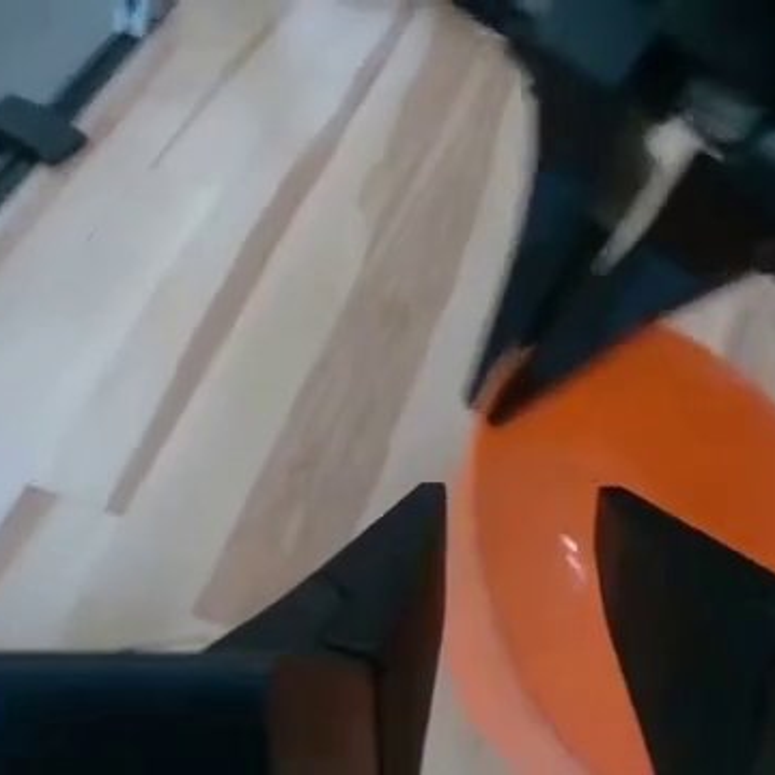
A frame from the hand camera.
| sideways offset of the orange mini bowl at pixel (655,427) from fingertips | Right 4.4 cm |
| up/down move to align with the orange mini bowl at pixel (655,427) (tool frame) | Down 2.4 cm |
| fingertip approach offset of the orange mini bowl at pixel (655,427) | 9.0 cm |
